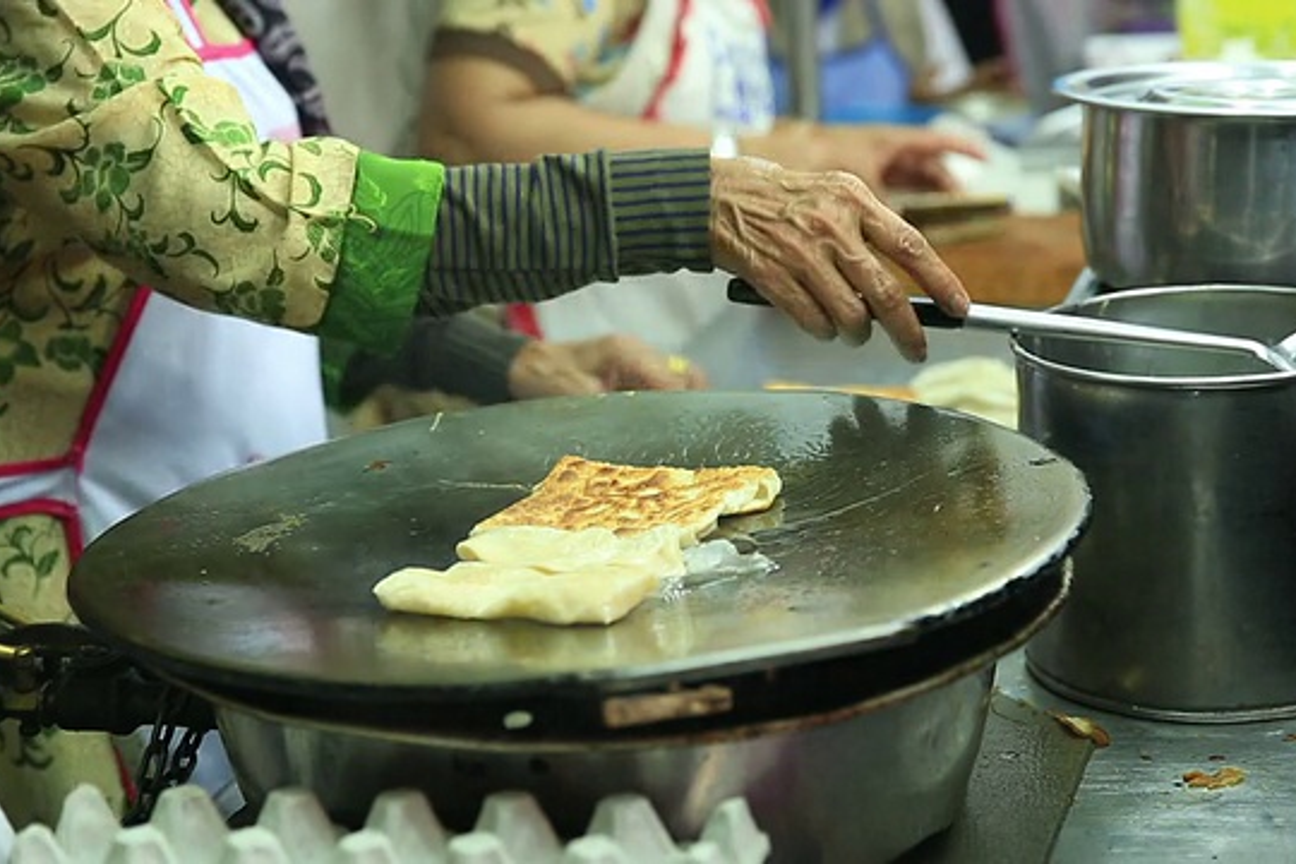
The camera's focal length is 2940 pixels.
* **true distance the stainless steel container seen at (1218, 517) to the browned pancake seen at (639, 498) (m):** 0.4
